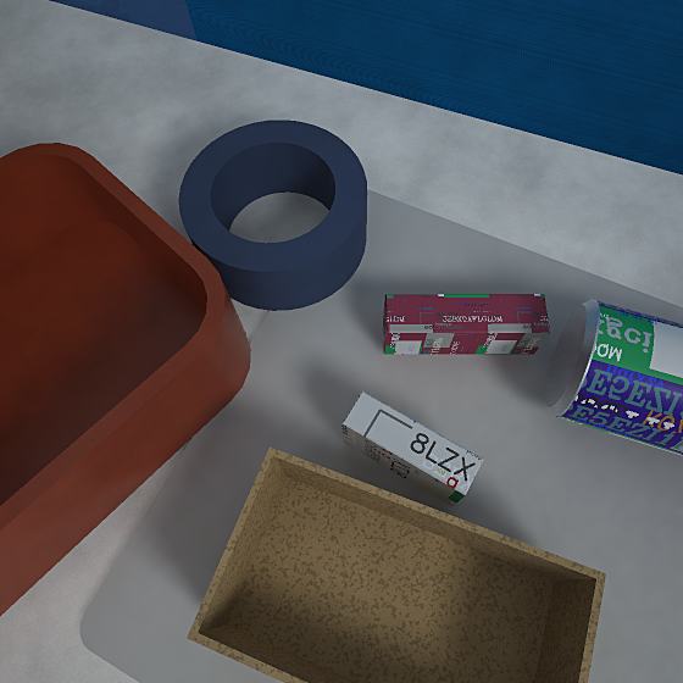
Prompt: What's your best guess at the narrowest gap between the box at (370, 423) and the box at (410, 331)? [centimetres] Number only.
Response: 4.0

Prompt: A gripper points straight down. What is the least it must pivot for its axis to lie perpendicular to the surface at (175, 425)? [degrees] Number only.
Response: 90

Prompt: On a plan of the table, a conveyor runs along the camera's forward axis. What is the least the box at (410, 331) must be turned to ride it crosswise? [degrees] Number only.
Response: 1

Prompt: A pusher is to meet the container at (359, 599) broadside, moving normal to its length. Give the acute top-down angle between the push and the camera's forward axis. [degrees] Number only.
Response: 21

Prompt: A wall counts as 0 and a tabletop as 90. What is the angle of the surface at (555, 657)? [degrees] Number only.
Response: 0

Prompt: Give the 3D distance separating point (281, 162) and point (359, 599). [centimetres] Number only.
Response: 26.8

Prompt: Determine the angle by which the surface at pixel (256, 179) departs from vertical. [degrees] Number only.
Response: 0

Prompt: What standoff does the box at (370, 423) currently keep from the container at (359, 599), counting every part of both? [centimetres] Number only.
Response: 1.4

